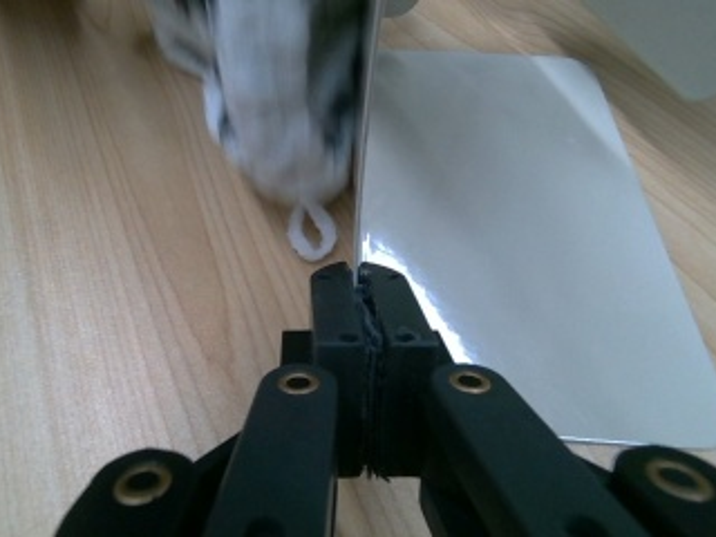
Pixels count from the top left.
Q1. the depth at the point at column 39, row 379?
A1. Around 10.3 cm.

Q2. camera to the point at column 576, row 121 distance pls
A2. Around 16.9 cm.

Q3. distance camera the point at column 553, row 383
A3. Around 10.9 cm.

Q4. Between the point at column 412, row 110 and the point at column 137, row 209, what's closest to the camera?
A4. The point at column 137, row 209.

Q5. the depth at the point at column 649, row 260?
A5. Around 13.9 cm.

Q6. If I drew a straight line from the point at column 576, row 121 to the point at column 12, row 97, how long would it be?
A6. Around 18.7 cm.

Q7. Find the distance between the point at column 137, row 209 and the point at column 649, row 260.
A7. Around 14.1 cm.

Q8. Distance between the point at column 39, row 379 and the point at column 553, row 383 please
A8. Around 11.3 cm.

